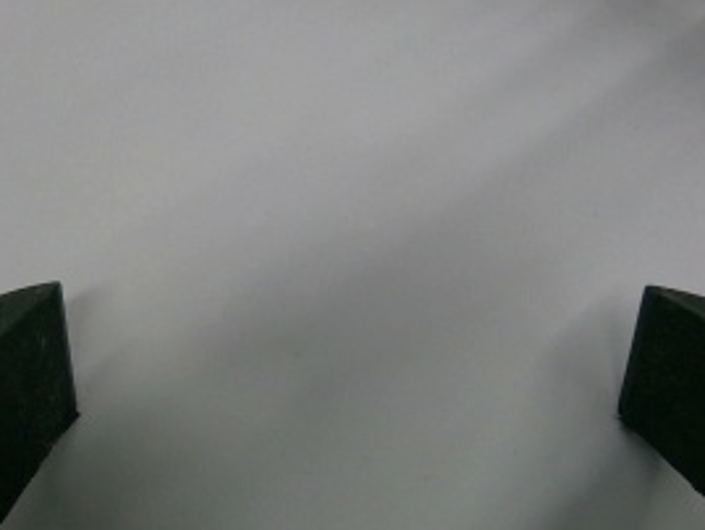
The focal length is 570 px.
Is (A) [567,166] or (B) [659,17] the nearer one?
(A) [567,166]

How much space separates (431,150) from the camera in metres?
0.161

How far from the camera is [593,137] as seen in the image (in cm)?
17.0

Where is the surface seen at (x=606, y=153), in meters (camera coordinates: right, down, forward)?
(0.071, -0.032, 0.168)

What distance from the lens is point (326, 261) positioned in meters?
0.143

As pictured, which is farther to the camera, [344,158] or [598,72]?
[598,72]

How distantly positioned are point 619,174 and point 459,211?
1.90 inches

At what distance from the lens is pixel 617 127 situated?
17.3cm

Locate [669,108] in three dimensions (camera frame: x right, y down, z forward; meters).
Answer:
(0.094, -0.046, 0.178)

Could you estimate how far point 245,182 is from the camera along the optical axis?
0.150 meters

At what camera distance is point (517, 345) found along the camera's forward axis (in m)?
0.141

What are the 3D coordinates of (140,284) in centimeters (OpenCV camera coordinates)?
(-5.2, 0.5, 13.4)

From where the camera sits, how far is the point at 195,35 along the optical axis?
0.556 ft

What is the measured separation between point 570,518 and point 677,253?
0.247ft

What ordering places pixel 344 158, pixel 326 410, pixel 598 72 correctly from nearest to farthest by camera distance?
pixel 326 410
pixel 344 158
pixel 598 72

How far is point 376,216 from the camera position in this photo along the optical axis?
150 mm

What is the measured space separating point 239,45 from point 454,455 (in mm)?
129

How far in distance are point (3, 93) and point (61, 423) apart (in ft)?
0.363

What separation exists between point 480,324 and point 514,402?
0.064ft

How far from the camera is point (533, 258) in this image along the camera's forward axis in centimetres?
15.1

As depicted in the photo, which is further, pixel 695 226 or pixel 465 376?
pixel 695 226

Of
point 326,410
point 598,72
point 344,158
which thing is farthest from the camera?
point 598,72

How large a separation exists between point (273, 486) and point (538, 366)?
6.8 cm
